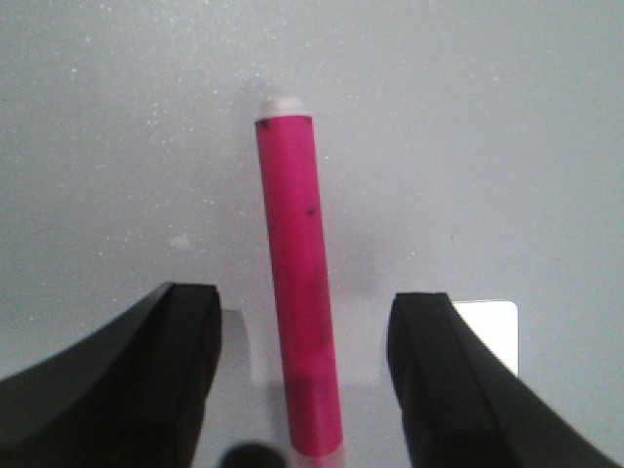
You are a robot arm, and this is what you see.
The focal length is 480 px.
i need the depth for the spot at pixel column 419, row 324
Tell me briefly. I'd say 98 mm.
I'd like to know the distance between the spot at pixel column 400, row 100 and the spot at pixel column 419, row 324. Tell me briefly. approx 70 mm
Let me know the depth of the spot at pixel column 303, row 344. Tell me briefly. Around 130 mm.
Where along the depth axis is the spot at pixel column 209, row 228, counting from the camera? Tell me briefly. Close to 139 mm.
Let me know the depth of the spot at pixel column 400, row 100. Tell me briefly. Its depth is about 141 mm.
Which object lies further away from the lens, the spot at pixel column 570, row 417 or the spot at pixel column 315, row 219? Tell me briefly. The spot at pixel column 570, row 417 is the more distant one.
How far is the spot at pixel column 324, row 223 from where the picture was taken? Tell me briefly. About 142 mm.
